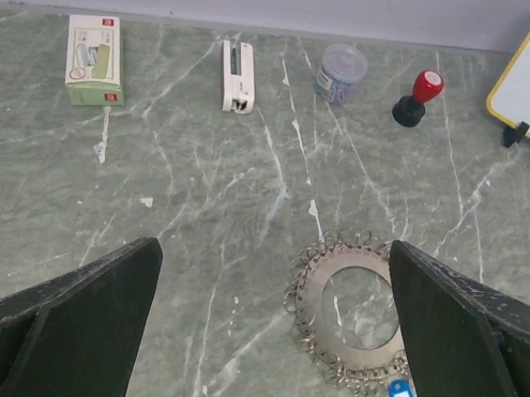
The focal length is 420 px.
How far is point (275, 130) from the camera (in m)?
0.518
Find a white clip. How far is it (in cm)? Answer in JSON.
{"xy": [238, 56], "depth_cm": 52.6}
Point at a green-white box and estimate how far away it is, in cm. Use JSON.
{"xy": [94, 39], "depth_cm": 46.8}
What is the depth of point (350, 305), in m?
0.430
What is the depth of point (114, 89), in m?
0.449
